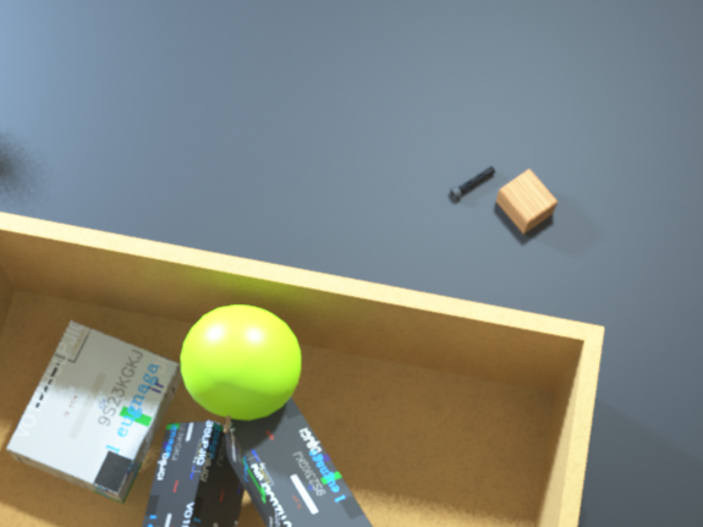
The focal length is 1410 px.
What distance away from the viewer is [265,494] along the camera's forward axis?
830 millimetres

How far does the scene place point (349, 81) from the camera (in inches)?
41.17

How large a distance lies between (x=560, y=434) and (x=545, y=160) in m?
0.233

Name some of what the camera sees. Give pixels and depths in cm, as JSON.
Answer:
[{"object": "box", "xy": [95, 411], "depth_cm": 91.7}, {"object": "bolt", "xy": [471, 182], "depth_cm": 101.1}, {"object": "block", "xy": [526, 201], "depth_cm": 99.0}]

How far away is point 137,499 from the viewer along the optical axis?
0.927m

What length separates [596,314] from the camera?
3.229ft

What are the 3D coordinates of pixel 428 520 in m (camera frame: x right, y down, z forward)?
(0.051, 0.169, 0.927)

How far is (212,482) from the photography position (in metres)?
0.881

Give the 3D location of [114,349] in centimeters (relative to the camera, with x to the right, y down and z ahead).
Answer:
(-15.7, 5.7, 93.3)

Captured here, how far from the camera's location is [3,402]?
948 millimetres

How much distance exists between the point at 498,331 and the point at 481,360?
61 mm

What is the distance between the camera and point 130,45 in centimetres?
105.2

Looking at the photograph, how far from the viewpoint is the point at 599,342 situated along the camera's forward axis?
85.0cm
